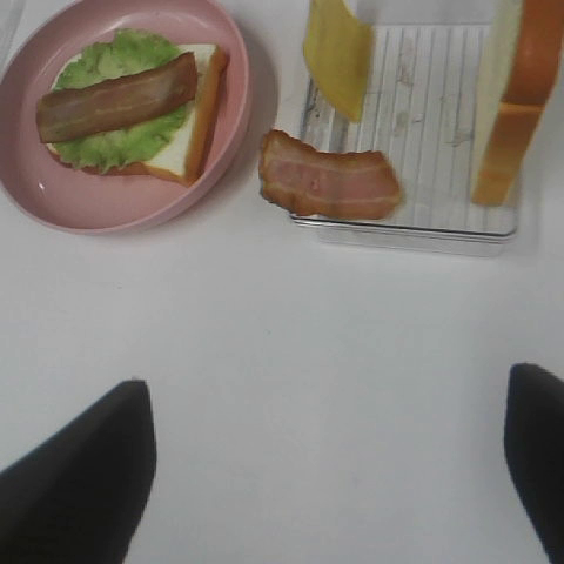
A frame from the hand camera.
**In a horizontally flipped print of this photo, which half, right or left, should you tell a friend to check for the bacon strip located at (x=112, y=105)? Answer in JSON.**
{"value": "right"}

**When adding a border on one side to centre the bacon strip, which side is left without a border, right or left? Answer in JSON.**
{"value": "right"}

